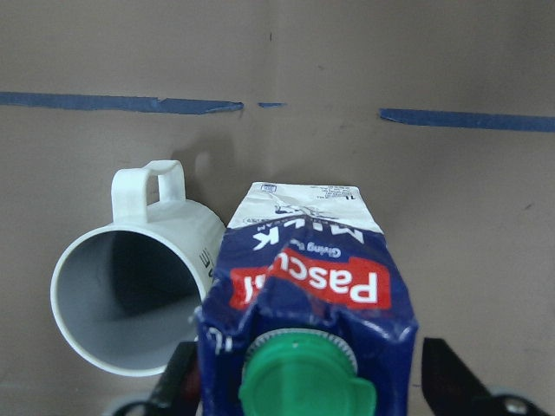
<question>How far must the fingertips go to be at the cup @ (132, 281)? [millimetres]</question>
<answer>161</answer>
